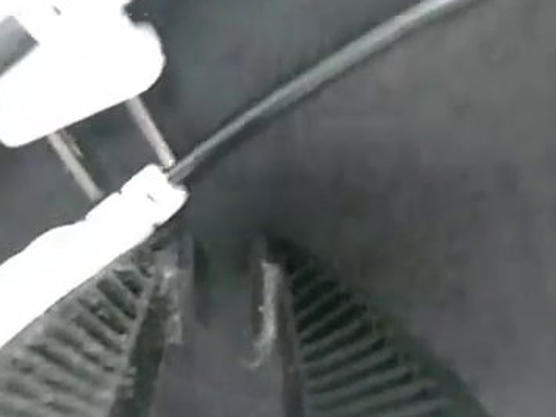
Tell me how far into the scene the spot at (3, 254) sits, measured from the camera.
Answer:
11.9 cm
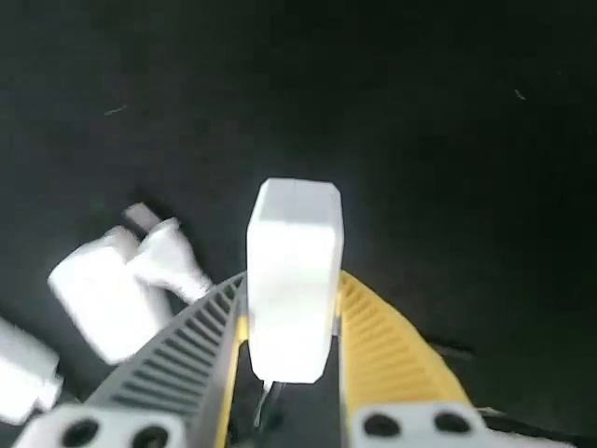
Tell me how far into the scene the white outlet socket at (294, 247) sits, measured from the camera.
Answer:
10.3 cm
